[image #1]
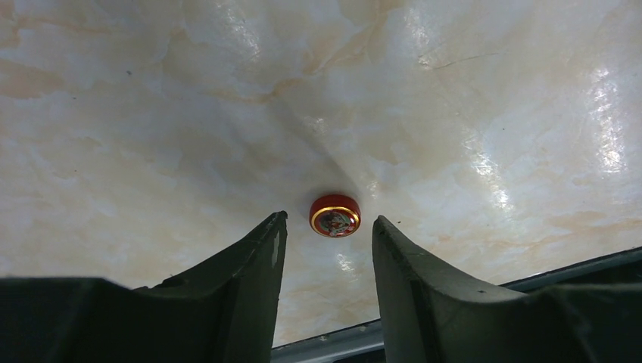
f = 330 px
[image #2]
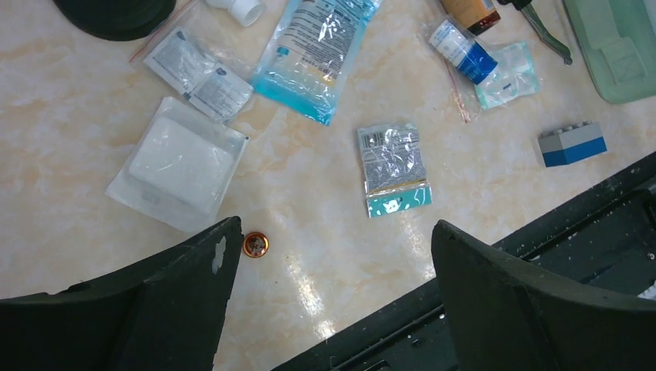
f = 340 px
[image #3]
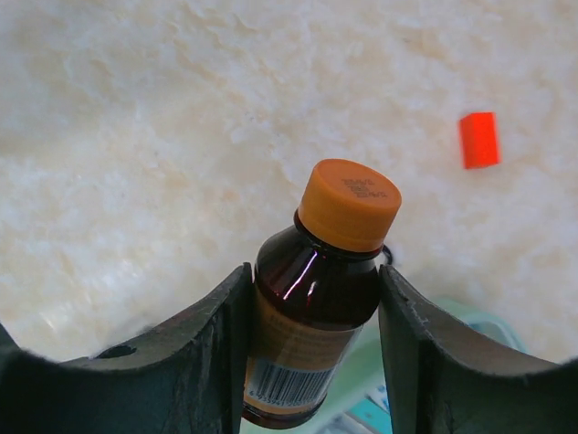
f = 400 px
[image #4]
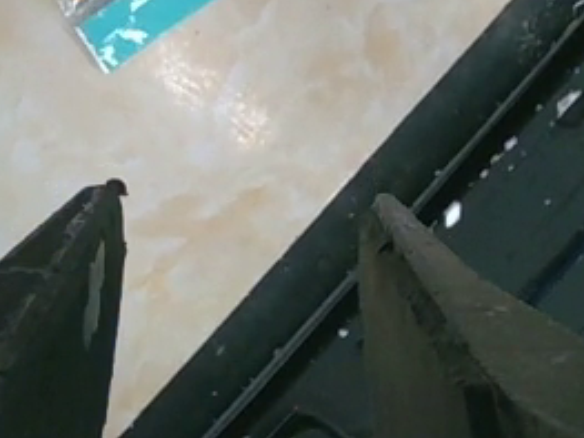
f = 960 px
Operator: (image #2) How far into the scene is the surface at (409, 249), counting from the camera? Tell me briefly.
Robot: It's 14.8 inches away.
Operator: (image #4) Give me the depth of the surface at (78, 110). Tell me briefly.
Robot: It's 12.5 inches away.
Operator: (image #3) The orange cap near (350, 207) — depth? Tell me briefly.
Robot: Its depth is about 4.6 inches.
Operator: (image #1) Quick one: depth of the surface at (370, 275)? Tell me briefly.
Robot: Maybe 8.3 inches.
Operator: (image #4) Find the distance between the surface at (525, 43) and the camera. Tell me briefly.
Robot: Close to 14.8 inches.
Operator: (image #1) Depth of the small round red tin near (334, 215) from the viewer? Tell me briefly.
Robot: I'd say 6.3 inches.
